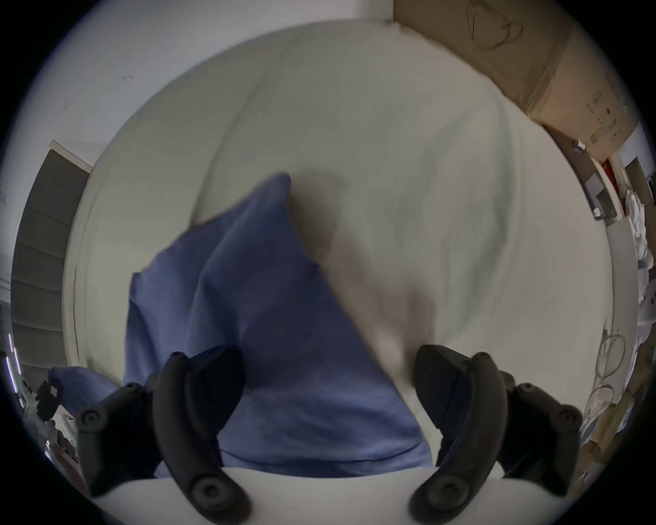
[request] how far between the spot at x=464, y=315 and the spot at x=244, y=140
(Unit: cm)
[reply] Close to 16.7 cm.
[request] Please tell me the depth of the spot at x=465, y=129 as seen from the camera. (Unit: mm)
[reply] Estimated at 93 mm.
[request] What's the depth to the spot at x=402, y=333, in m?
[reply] That's 0.076 m.
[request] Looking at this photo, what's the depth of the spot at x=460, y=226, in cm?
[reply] I'd estimate 8.2 cm.
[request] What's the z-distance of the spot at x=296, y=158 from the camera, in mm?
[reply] I'd estimate 100 mm.
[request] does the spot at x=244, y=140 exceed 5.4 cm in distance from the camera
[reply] Yes.
